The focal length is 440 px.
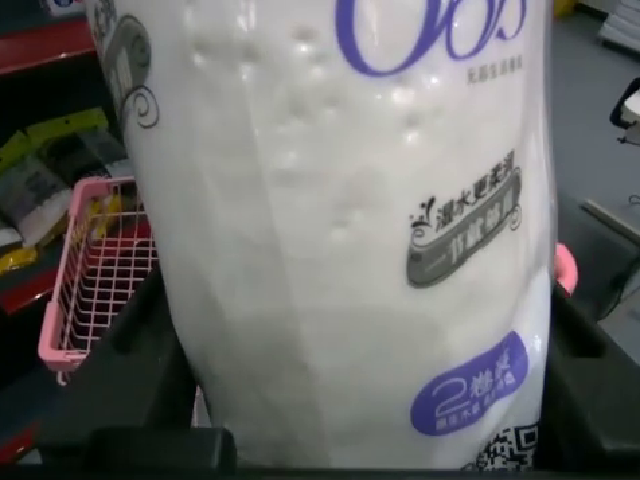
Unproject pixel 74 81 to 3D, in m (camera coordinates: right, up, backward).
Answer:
(-0.512, 0.331, -0.893)

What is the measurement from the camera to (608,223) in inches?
74.77

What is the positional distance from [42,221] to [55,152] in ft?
0.51

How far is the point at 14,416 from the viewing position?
0.98 metres

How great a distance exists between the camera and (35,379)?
1.04 m

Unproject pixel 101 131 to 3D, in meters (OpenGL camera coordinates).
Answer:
(-0.471, 0.234, -0.926)

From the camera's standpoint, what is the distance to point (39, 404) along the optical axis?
1.00m

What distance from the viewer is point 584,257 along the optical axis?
69.31 inches

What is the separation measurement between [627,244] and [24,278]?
212.3 cm

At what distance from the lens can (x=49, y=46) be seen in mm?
567

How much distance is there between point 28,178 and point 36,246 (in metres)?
0.14

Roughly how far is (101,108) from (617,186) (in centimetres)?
222.2

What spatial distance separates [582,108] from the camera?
2537 millimetres

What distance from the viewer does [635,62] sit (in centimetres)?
310.3

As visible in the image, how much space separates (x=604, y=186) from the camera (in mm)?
2101

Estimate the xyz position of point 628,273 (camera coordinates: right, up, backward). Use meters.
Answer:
(1.141, -0.125, -1.663)
